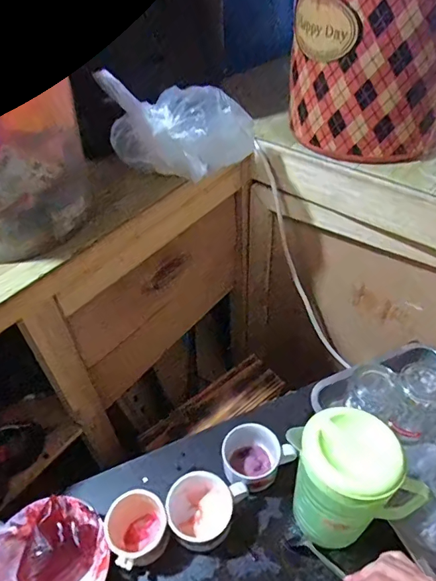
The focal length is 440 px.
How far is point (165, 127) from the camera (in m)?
0.604
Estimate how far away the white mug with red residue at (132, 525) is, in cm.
57.4
